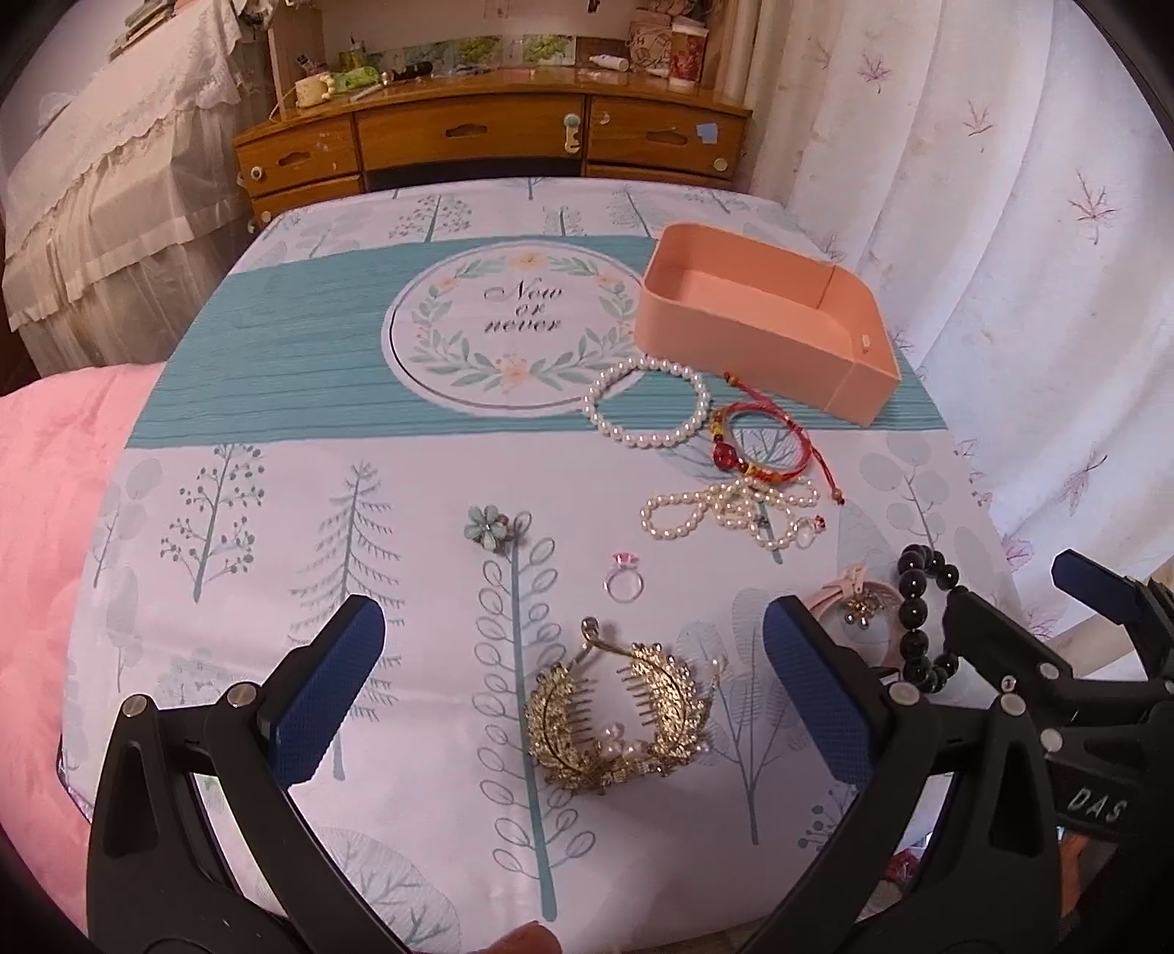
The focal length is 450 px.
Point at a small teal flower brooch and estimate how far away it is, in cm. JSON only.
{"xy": [486, 528], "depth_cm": 20.2}
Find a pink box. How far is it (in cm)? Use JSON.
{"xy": [780, 319], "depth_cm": 32.6}
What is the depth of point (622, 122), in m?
0.739
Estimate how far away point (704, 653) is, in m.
0.186
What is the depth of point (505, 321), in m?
0.305
